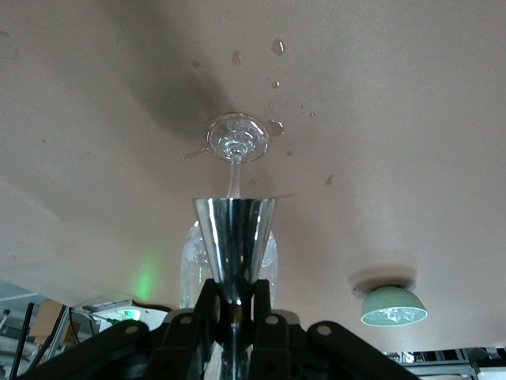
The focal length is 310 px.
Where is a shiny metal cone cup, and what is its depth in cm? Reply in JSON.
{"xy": [234, 225], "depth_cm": 13.3}
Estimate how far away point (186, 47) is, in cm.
25.5
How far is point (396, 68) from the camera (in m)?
0.268
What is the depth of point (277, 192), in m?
0.408
